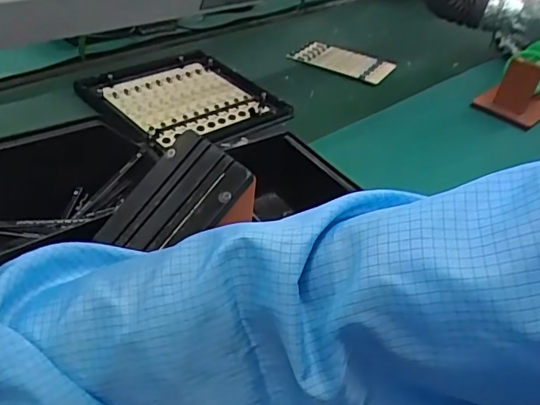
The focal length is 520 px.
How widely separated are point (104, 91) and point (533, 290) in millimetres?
702

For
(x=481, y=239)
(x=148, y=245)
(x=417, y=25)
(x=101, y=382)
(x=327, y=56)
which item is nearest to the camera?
(x=481, y=239)

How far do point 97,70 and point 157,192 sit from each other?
521 mm

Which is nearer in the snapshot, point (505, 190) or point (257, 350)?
point (505, 190)

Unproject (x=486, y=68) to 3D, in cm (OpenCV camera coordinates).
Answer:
(39.9, -24.6, 100.6)

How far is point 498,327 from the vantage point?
23.4 cm

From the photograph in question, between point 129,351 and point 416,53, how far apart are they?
0.966 meters

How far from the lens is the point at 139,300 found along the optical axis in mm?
273

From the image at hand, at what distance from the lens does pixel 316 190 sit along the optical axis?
65.2 centimetres

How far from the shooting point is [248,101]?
835 mm

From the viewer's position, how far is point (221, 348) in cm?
28.2

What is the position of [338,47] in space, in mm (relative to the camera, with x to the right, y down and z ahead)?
(135, -310, 1074)

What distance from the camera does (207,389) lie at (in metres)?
0.286

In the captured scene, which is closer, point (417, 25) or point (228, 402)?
point (228, 402)

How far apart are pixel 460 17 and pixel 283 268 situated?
967 millimetres

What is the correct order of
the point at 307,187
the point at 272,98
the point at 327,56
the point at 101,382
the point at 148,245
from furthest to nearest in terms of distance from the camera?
the point at 327,56 > the point at 272,98 > the point at 307,187 > the point at 148,245 > the point at 101,382

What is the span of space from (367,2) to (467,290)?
1288mm

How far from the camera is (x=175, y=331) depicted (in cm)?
26.8

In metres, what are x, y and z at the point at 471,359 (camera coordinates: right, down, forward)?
(0.096, 0.075, 0.252)

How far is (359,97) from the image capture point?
95.3 centimetres

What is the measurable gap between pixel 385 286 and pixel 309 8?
3.652 ft

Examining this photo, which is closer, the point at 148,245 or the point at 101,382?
the point at 101,382

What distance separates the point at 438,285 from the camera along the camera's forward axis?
0.240 metres
